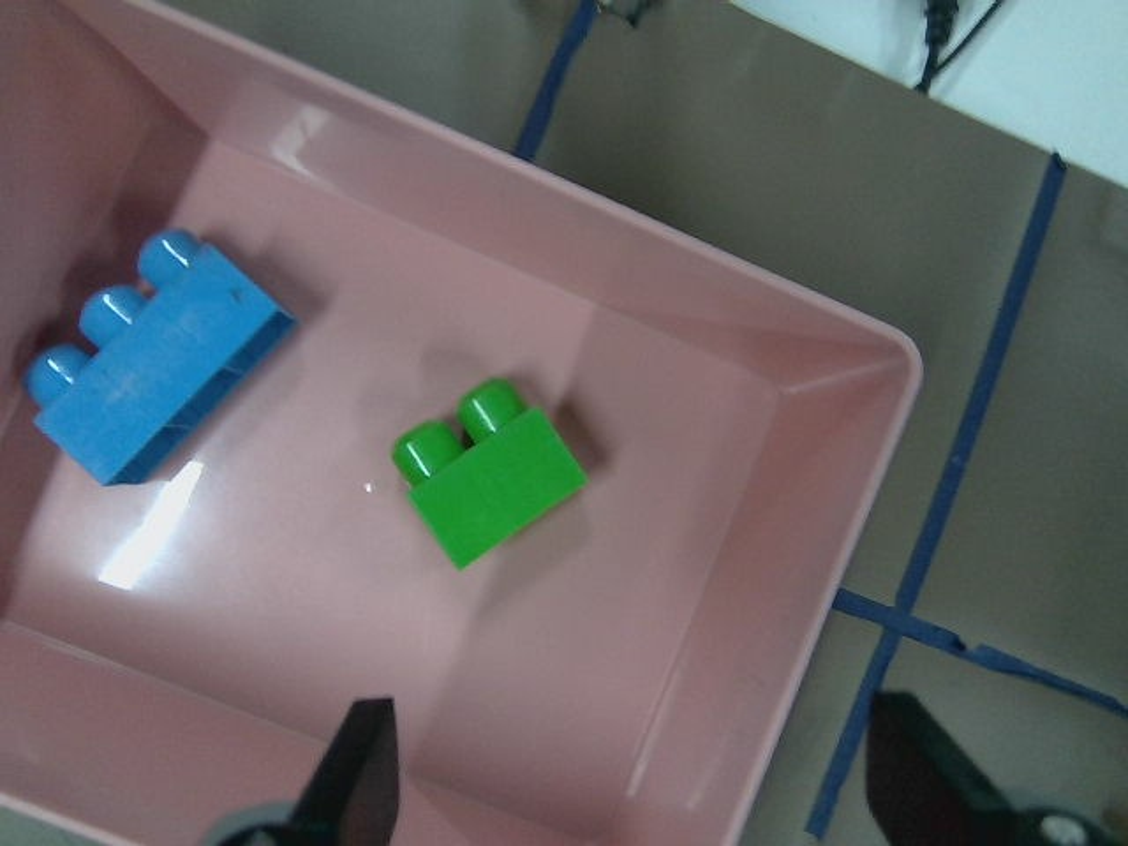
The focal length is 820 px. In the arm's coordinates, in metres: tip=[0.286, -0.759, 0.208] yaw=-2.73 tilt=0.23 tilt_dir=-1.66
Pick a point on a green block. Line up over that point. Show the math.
Green block: at (476, 494)
Going straight down, the gripper lands at: (546, 598)
Gap right in the picture ≈ -0.029 m
Gap up in the picture ≈ 0.046 m
Picture right, in the arm's axes = (cos(yaw), sin(yaw)) = (cos(-2.73), sin(-2.73)) = (-0.916, -0.400)
Picture up, in the arm's axes = (-sin(yaw), cos(yaw)) = (0.400, -0.916)
Move = gap right · picture right + gap up · picture up = -0.029 · (-0.916, -0.400) + 0.046 · (0.400, -0.916) = (0.045, -0.031) m
Target = tip + move = (0.286, -0.759) + (0.045, -0.031) = (0.331, -0.790) m
Length of the move = √(0.045² + (-0.031)²) = 0.055 m
Lined up before moving (within 0.02 m)? 0.055 ≥ 0.02, so no
